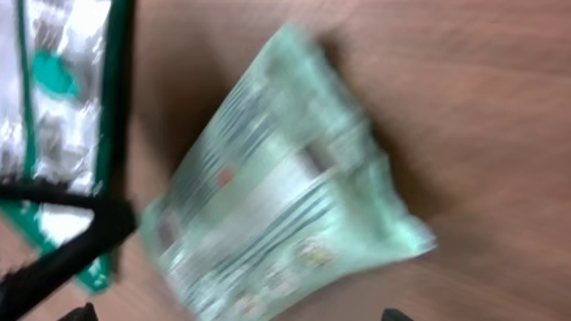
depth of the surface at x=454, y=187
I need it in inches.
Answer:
It's 5.2 in away.
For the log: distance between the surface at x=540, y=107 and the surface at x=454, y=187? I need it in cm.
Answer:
3.1 cm or so.
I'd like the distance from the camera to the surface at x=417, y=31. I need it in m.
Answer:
Around 0.129 m.
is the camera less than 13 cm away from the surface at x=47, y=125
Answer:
no
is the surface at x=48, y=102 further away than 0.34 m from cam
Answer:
no
